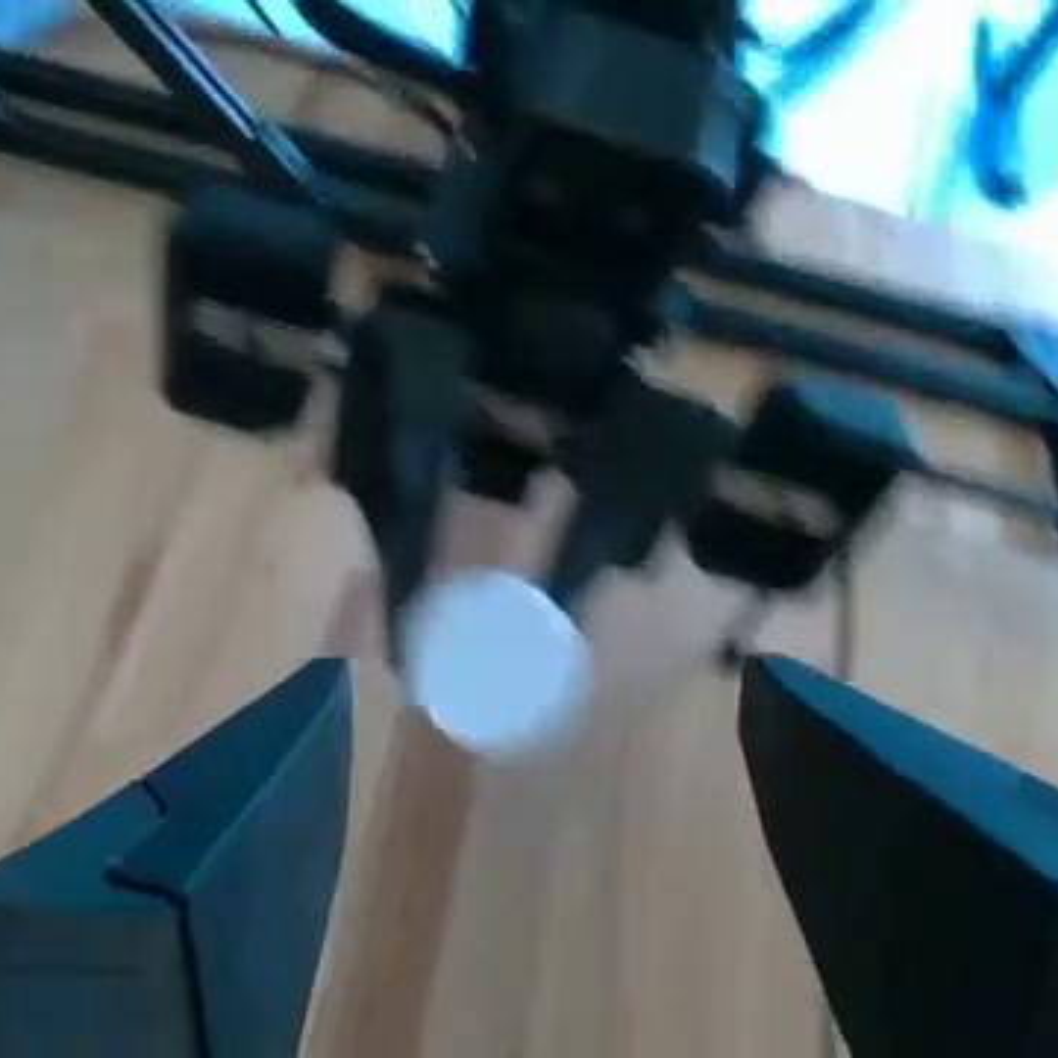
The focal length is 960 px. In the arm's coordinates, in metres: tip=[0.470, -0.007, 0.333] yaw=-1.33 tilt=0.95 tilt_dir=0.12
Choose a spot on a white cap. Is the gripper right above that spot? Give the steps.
White cap: at (495, 674)
Going straight down, the gripper lands at: (366, 1016)
Error right in the image ≈ 0.003 m
Error up in the image ≈ 0.029 m
Image right, in the arm's axes = (cos(yaw), sin(yaw)) = (cos(-1.33), sin(-1.33)) = (0.238, -0.971)
Image up, in the arm's axes = (-sin(yaw), cos(yaw)) = (0.971, 0.238)
Move = error right × image right + error up × image up = 0.003 × (0.238, -0.971) + 0.029 × (0.971, 0.238) = (0.029, 0.004) m
Goal = tip + move = (0.470, -0.007) + (0.029, 0.004) = (0.499, -0.003) m
Distance to move = √(0.029² + 0.004²) = 0.029 m
Lined up (within 0.02 m)? 0.029 ≥ 0.02, so no
